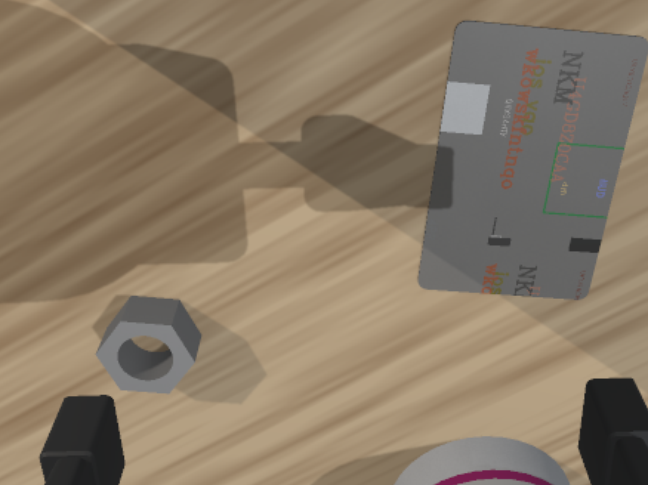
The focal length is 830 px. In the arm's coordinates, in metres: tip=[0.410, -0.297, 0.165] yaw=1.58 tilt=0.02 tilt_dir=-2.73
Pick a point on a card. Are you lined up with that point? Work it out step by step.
Card: pixel (528, 158)
Going straight down, the gripper lands at: (349, 194)
Gap right in the picture ≈ 0.052 m
Gap up in the picture ≈ 0.010 m
Picture right, in the arm's axes = (cos(yaw), sin(yaw)) = (cos(1.58), sin(1.58)) = (-0.009, 1.000)
Picture up, in the arm's axes = (-sin(yaw), cos(yaw)) = (-1.000, -0.009)
Move = gap right * picture right + gap up * picture up = 0.052 * (-0.009, 1.000) + 0.010 * (-1.000, -0.009) = (-0.010, 0.052) m
New position = tip + move = (0.410, -0.297) + (-0.010, 0.052) = (0.400, -0.245) m
Distance to move = sqrt((-0.010)^2 + 0.052^2) = 0.053 m
Lined up (within 0.02 m)? 0.053 >= 0.02, so no
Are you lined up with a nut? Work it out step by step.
Nut: pixel (141, 361)
Going straight down, the gripper lands at: (349, 194)
Gap right in the picture ≈ -0.067 m
Gap up in the picture ≈ -0.054 m
Picture right, in the arm's axes = (cos(yaw), sin(yaw)) = (cos(1.58), sin(1.58)) = (-0.009, 1.000)
Picture up, in the arm's axes = (-sin(yaw), cos(yaw)) = (-1.000, -0.009)
Move = gap right * picture right + gap up * picture up = -0.067 * (-0.009, 1.000) + (-0.054) * (-1.000, -0.009) = (0.055, -0.067) m
New position = tip + move = (0.410, -0.297) + (0.055, -0.067) = (0.465, -0.364) m
Distance to move = sqrt(0.055^2 + (-0.067)^2) = 0.087 m
Lined up (within 0.02 m)? 0.087 >= 0.02, so no
